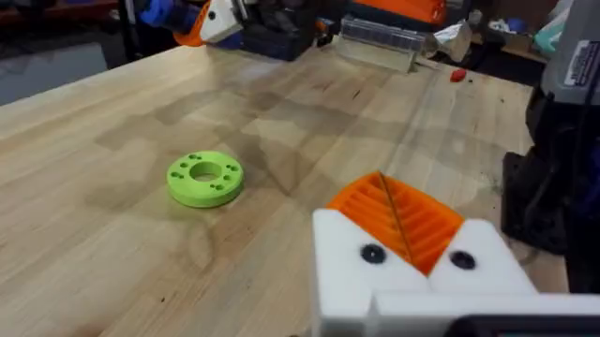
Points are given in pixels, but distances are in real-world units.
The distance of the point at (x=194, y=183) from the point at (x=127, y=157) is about 123 millimetres.
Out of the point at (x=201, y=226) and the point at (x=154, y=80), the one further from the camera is the point at (x=154, y=80).
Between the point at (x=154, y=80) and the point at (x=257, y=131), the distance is 253 millimetres.
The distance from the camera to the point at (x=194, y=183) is 393 millimetres.
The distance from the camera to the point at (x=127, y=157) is 450 millimetres.
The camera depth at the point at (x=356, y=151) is 524 millimetres.
